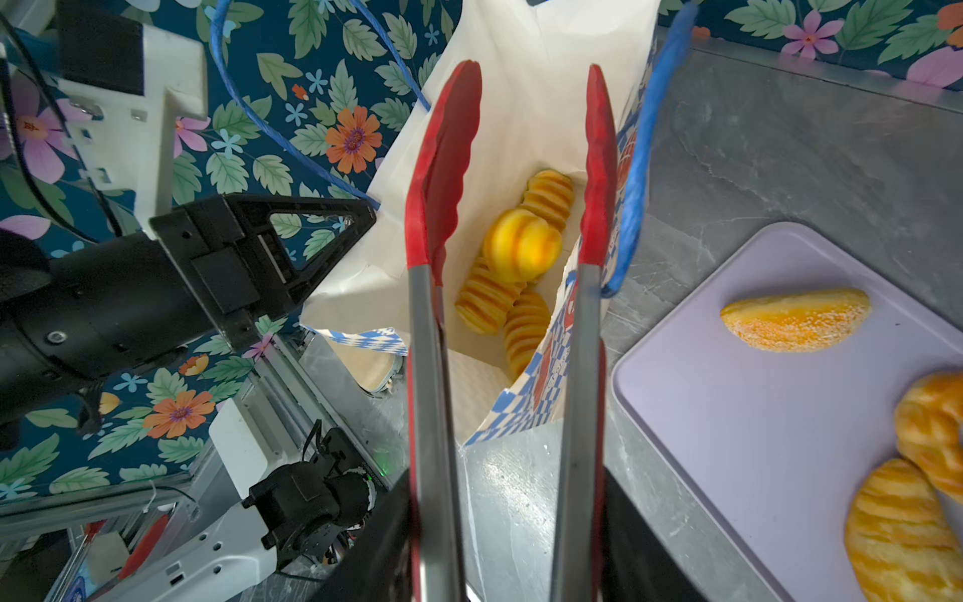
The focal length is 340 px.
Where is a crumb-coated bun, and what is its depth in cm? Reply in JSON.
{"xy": [804, 322], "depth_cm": 30.1}
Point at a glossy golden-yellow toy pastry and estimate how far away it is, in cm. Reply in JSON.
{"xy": [901, 540], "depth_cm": 26.4}
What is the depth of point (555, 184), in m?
0.400
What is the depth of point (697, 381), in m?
0.371
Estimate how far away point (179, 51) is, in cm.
15.7
